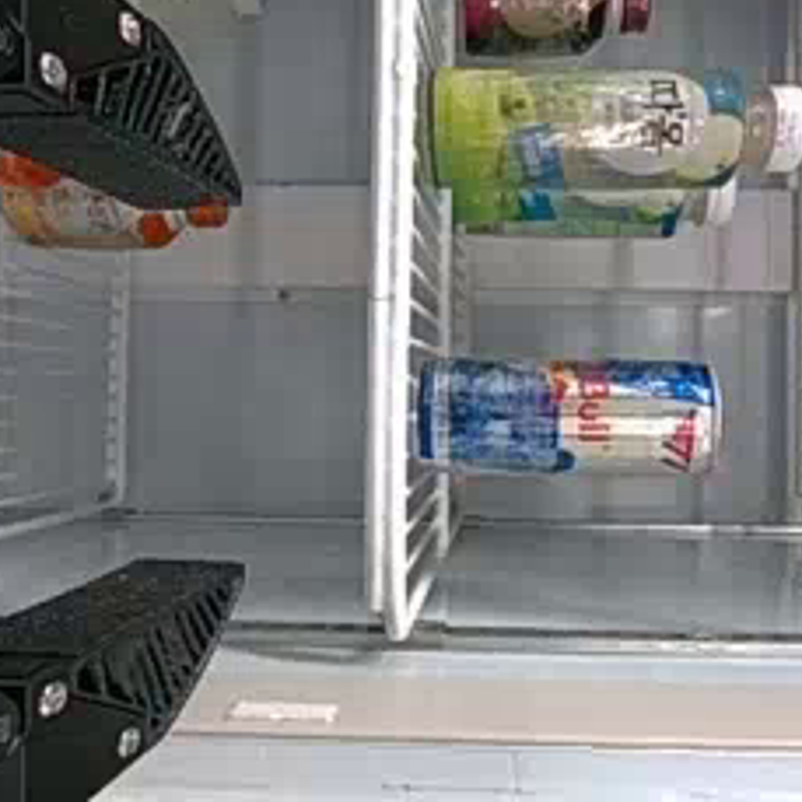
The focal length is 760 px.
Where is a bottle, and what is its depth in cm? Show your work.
Location: (64, 215)
Endpoints: (8, 215), (225, 215)
Size in pixels = 225 - 8 = 217 px
Real size ≈ 13.1 cm
Depth = focal length · real size / size in pixels = 760 · 13.1 / 217 = 45.9 cm
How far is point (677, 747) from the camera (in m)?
0.233
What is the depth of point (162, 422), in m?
0.628
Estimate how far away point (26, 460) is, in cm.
54.2
